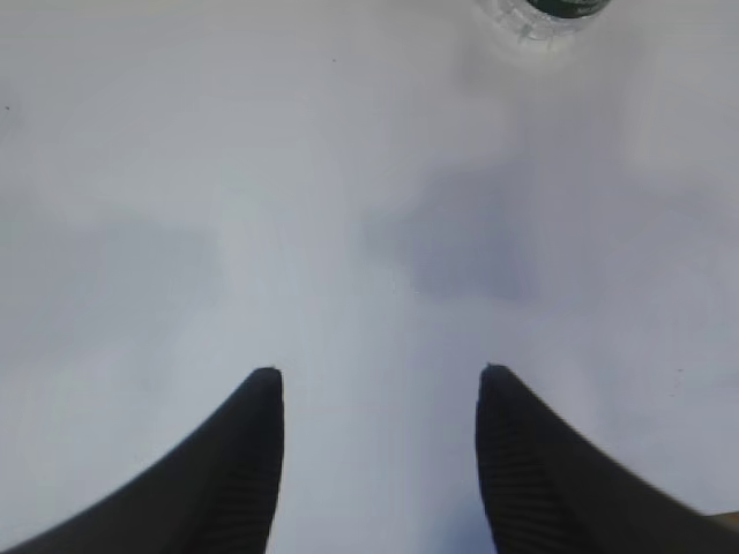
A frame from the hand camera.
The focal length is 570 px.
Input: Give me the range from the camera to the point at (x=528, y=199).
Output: 29.7 centimeters
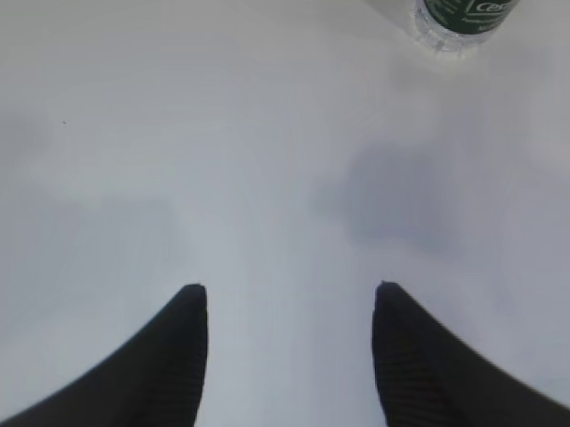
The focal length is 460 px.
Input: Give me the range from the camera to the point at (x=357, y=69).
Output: 32.6 centimeters
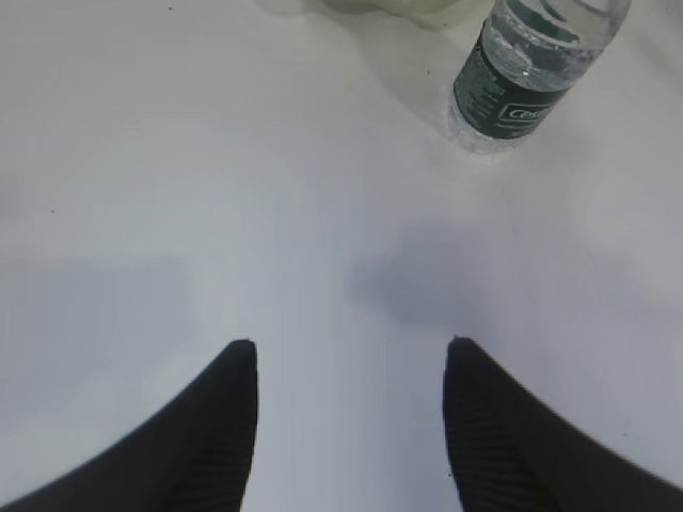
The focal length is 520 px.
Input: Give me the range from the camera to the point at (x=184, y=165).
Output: 33.6 centimeters
